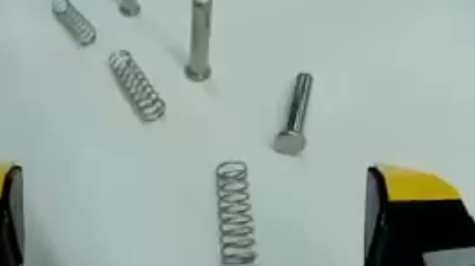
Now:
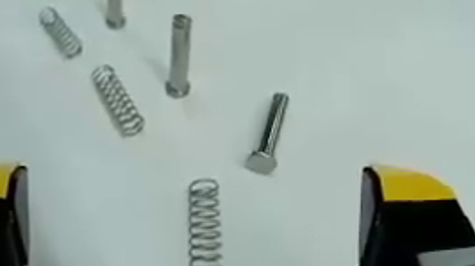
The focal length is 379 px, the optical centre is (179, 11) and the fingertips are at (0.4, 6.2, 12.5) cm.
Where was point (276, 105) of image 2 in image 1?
[301, 84]
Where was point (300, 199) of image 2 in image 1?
[329, 180]
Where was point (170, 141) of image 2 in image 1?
[193, 125]
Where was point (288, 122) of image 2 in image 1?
[313, 101]
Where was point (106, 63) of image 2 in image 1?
[122, 48]
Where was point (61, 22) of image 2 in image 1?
[74, 10]
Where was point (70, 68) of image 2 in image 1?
[85, 55]
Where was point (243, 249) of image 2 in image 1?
[273, 233]
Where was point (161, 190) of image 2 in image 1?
[186, 175]
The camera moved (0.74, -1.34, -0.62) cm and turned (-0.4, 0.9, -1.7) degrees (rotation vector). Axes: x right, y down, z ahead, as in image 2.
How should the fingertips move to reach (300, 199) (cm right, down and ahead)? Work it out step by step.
In image 1: (329, 180)
Lens distortion: too large to triangulate
Estimated depth ~ 18.2 cm
Right of the camera ~ 6.6 cm
Down from the camera ~ 10.3 cm
Offset = (right, down, depth) - fingertips = (6.6, 10.3, 18.2) - (0.4, 6.2, 12.5) = (6.2, 4.1, 5.7) cm
Between the fingers? no
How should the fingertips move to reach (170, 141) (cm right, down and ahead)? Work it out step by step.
In image 1: (193, 125)
Lens distortion: too large to triangulate
Estimated depth ~ 21.5 cm
Right of the camera ~ -0.5 cm
Down from the camera ~ 7.7 cm
Offset = (right, down, depth) - fingertips = (-0.5, 7.7, 21.5) - (0.4, 6.2, 12.5) = (-0.9, 1.5, 9.0) cm
Between the fingers? no
